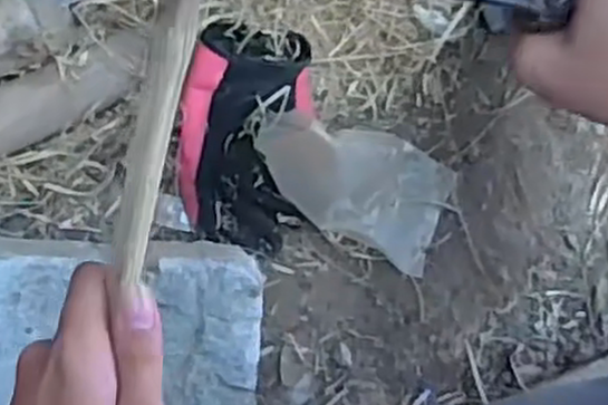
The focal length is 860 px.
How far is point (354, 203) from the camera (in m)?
0.612
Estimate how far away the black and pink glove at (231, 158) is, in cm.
63.3
